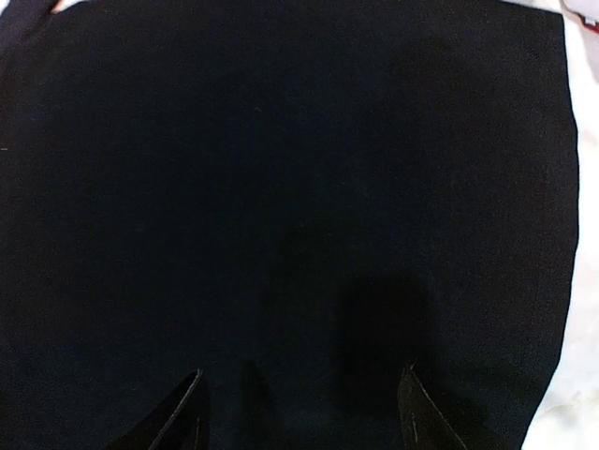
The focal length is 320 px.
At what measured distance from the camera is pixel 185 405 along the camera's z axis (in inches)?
2.83

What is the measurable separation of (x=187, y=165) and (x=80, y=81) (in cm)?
12.4

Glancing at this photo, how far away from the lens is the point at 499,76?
0.125 m

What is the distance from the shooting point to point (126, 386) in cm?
13.6

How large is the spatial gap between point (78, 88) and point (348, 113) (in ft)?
0.599

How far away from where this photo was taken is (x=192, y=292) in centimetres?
13.6

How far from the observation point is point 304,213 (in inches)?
5.23

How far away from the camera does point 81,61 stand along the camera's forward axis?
0.173m

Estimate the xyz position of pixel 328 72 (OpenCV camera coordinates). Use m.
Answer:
(0.013, -0.071, 0.139)

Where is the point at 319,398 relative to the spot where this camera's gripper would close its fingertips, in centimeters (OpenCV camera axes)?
(0.7, 2.2, 2.9)

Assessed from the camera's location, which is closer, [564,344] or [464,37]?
[564,344]

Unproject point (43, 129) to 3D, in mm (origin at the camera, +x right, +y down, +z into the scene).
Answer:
(-185, -67, 171)

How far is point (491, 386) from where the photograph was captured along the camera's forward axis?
11.0 cm

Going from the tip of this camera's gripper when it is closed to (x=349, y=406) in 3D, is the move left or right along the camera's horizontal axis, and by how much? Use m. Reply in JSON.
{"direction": "right", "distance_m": 0.019}

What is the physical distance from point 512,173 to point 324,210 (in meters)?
0.087

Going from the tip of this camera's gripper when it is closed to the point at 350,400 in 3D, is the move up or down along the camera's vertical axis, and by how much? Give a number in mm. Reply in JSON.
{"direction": "down", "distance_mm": 22}

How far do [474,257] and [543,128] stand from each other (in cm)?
7.5

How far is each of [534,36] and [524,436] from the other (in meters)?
0.209

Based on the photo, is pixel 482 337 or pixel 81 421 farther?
pixel 81 421

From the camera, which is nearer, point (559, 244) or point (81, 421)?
point (559, 244)

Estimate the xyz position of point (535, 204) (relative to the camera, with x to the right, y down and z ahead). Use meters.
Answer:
(0.105, -0.009, 0.117)

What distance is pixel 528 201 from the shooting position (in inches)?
4.63

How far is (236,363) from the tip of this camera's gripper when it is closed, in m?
0.047

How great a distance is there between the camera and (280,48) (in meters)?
0.144

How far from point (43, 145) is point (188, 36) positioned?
128 mm
